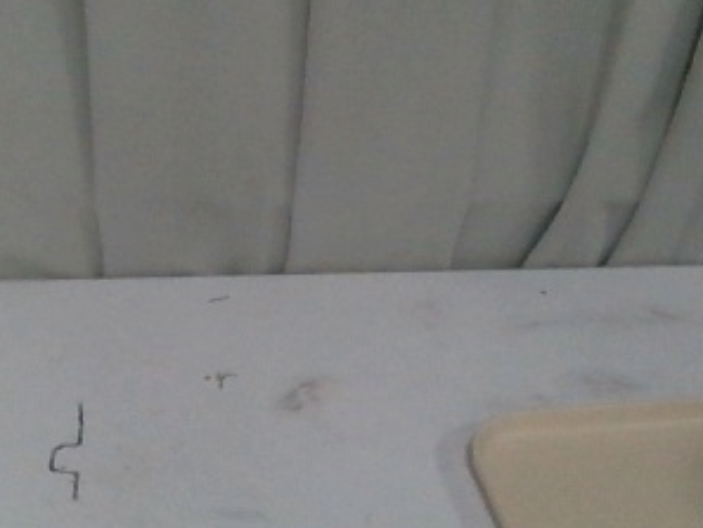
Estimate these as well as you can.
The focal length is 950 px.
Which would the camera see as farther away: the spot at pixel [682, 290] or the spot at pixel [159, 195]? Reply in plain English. The spot at pixel [682, 290] is the farther one.
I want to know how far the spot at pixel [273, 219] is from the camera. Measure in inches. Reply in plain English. I'd say 23 inches.
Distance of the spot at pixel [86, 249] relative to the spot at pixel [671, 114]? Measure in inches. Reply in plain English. I get 15 inches.
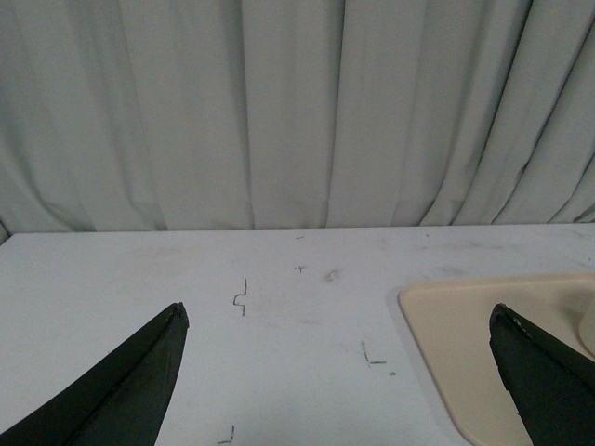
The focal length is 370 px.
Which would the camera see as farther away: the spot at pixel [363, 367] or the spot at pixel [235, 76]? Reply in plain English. The spot at pixel [235, 76] is the farther one.
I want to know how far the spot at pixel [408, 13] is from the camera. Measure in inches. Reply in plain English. I'd say 17 inches.
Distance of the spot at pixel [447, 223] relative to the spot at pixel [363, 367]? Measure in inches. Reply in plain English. I get 14 inches.
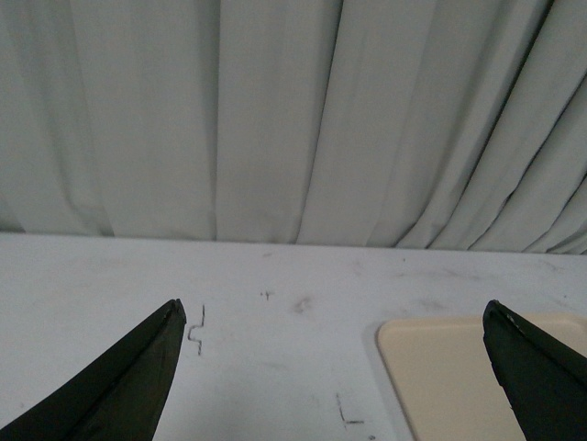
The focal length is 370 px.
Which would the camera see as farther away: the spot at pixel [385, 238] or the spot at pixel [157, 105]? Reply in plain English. The spot at pixel [385, 238] is the farther one.
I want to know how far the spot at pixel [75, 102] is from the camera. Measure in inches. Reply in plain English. I'd say 16 inches.
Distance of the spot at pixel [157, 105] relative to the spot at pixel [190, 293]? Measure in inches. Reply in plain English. I get 9 inches.
